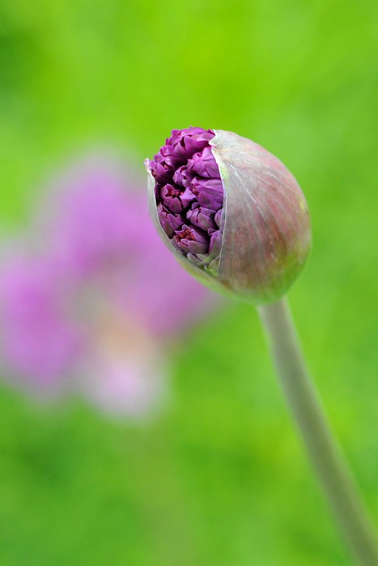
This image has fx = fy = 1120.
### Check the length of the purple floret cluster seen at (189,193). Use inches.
Approx. 1.1 inches.

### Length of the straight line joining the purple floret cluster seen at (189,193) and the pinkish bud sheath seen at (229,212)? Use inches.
Approx. 0.4 inches.

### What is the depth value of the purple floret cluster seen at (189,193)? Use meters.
Approx. 0.232 meters.

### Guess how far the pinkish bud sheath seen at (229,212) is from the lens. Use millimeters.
Approx. 228 millimeters.

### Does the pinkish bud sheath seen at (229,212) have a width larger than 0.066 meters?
No.

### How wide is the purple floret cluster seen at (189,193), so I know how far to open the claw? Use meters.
Approx. 0.014 meters.

